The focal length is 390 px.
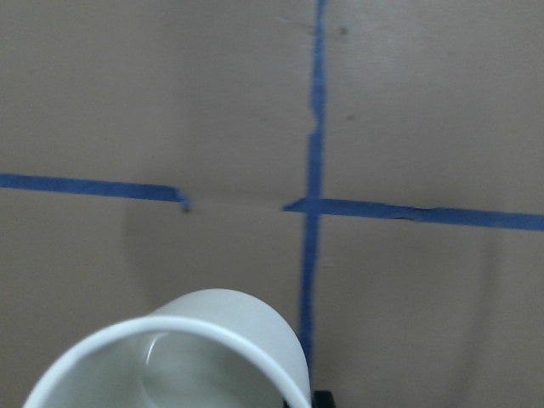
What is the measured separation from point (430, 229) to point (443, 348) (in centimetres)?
7.1

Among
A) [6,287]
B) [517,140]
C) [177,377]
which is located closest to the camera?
[177,377]

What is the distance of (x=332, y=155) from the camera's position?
0.794 feet

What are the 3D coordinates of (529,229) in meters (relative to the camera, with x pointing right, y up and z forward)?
(0.152, -0.016, 0.232)

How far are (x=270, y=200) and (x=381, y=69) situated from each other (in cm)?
10.5

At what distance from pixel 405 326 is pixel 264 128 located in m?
0.149

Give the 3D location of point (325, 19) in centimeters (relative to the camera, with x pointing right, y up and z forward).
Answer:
(3.2, 11.3, 24.3)

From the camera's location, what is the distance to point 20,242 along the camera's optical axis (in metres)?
0.258

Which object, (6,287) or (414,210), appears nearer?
(414,210)

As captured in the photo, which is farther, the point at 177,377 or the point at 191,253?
the point at 191,253

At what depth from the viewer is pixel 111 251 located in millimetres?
253

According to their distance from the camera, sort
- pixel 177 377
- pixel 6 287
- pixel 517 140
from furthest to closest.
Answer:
pixel 6 287, pixel 517 140, pixel 177 377

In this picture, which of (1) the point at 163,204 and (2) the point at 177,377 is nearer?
(2) the point at 177,377

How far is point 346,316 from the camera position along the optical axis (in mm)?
241

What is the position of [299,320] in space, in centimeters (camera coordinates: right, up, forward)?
(1.6, -7.3, 24.3)

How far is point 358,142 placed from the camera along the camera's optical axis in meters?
0.241

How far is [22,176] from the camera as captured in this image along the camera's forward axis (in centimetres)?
25.8

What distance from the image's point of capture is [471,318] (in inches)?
9.24

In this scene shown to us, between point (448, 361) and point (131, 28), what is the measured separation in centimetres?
28.6

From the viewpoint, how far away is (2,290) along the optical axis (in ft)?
0.854

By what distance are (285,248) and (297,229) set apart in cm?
1.4

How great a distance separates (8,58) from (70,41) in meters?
0.045

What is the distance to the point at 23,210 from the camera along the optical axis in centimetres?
25.8
